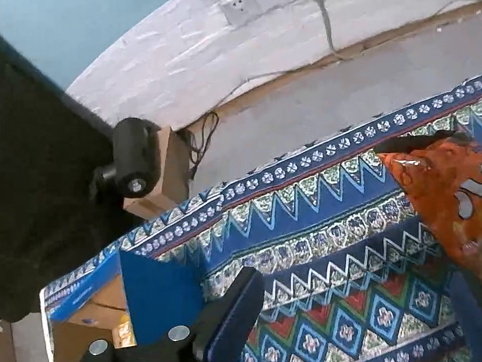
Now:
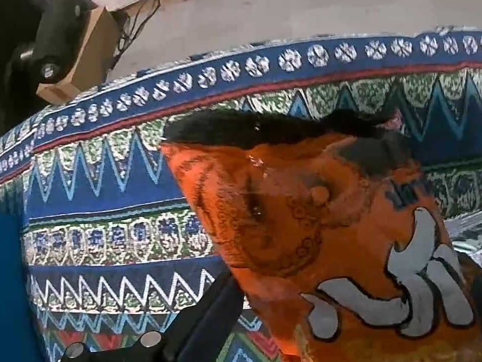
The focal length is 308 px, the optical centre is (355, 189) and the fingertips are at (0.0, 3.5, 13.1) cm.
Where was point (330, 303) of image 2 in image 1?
[466, 193]
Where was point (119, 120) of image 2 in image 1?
[304, 172]
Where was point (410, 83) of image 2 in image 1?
[458, 114]
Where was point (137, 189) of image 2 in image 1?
[327, 208]
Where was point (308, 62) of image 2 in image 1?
[408, 118]
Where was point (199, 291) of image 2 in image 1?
[383, 252]
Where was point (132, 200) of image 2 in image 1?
[325, 215]
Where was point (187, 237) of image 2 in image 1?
[370, 224]
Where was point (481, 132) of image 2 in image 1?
out of view
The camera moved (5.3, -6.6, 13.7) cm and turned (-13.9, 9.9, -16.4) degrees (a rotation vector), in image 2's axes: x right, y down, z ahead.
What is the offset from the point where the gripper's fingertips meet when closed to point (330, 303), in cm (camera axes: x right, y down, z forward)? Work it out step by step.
Match in image 1: (466, 193)
Lens distortion: small
Without the rotation = (466, 193) rotated by (13.9, -9.9, 16.4) degrees = (416, 143)
Disparity in y = 143 − 303 = -160 px
Pixels from centre = 143 − 189 = -46 px
Depth = (focal length × move down − pixels from centre × move ahead) ÷ disparity = (308 × (-6.6) − (-46) × 13.7) ÷ (-160) = (-2032.8 − (-630.2)) ÷ (-160) = -1402.6 ÷ (-160) = 8.8 cm
Right of the camera ≈ -0.7 cm
Down from the camera ≈ 3.4 cm
From the fingertips = (right, down, depth) − fingertips = (-0.7, 3.4, 8.8) − (0.0, 3.5, 13.1) = (-0.7, -0.1, -4.3) cm
Would the fingertips close on that exact spot? maybe
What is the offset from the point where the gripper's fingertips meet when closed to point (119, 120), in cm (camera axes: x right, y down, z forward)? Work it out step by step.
Match in image 1: (304, 172)
Lens distortion: too large to triangulate
Estimated depth ≈ 13.4 cm
Right of the camera ≈ -13.5 cm
Down from the camera ≈ -3.9 cm
From the fingertips = (right, down, depth) − fingertips = (-13.5, -3.9, 13.4) − (0.0, 3.5, 13.1) = (-13.5, -7.4, 0.3) cm
Would the fingertips close on that exact spot? no
